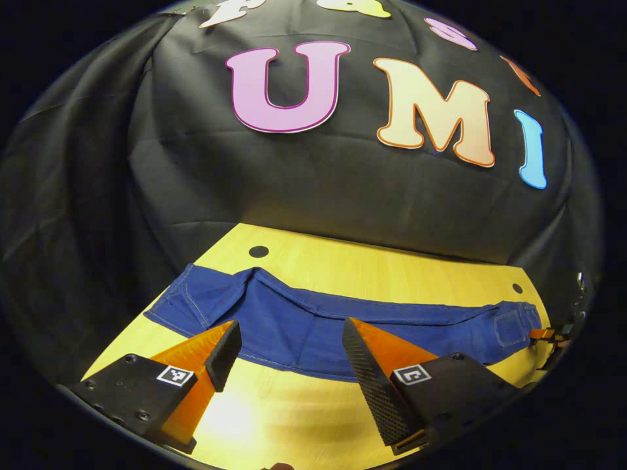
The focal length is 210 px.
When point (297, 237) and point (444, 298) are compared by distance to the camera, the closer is point (444, 298).
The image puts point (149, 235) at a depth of 643 millimetres.
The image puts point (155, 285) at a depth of 685 millimetres.
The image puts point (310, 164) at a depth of 476 millimetres.
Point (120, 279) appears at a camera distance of 516 millimetres.
